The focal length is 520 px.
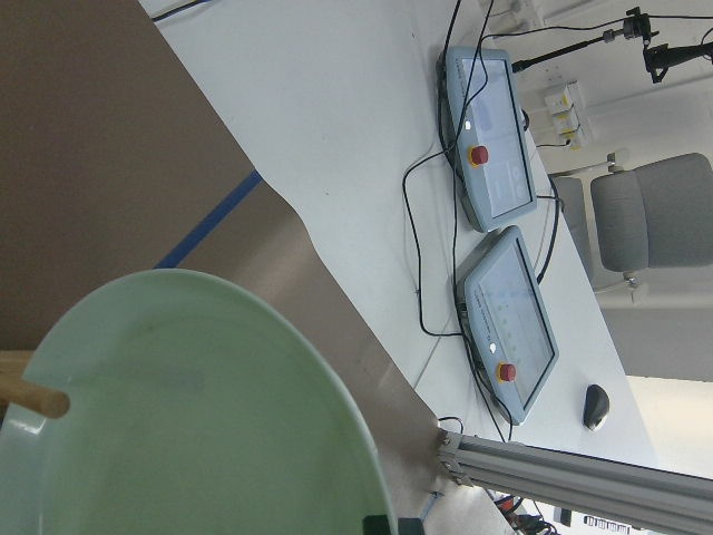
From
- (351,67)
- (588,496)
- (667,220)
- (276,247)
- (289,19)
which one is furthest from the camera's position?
(667,220)

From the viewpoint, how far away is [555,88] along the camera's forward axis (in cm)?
223.4

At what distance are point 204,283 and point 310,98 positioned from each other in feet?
1.511

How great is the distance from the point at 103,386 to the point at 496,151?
0.795 metres

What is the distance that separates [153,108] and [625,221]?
2.103 m

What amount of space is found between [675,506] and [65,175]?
0.525 metres

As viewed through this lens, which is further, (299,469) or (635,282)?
(635,282)

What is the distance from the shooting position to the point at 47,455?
0.742ft

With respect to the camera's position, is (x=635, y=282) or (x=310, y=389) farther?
(x=635, y=282)

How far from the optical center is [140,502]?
0.220 m

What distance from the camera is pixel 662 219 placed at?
2.044 m

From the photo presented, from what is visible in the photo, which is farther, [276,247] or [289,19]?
[289,19]

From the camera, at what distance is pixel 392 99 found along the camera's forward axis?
2.413 feet

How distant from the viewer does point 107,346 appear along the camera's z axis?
0.725 feet

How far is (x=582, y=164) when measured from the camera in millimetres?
2446

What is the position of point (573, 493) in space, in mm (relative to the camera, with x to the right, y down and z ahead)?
(208, 215, 496)

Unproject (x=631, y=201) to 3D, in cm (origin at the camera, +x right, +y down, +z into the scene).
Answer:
(109.5, -27.3, 206.1)

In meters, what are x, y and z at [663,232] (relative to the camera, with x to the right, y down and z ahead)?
(1.220, -0.148, 2.052)

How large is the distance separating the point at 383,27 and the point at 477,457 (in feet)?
1.898

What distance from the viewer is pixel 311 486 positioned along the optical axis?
0.661 feet

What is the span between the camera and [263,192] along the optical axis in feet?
1.407

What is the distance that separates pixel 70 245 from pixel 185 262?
0.253 ft

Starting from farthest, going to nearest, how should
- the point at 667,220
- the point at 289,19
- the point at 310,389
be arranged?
the point at 667,220, the point at 289,19, the point at 310,389
